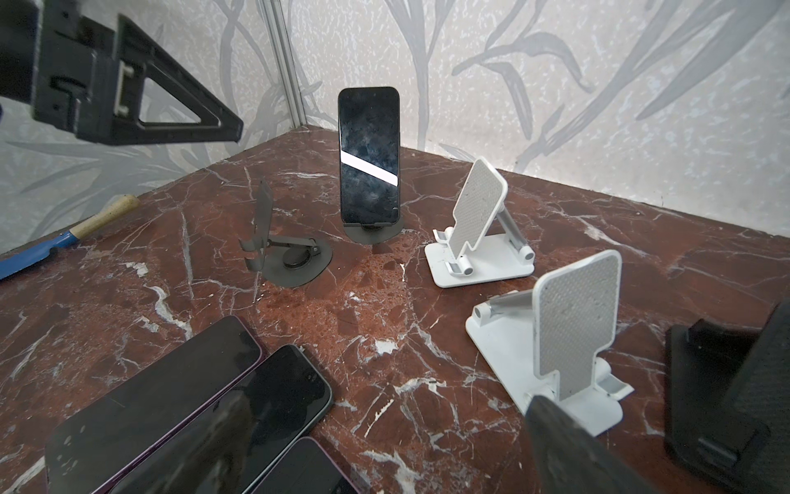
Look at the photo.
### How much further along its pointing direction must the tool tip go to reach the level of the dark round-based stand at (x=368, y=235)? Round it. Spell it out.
eleven inches

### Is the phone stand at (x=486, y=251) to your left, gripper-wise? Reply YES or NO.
NO

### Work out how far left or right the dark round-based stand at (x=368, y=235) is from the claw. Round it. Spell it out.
left one inch

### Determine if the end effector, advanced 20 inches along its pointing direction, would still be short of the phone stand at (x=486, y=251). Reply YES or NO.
NO

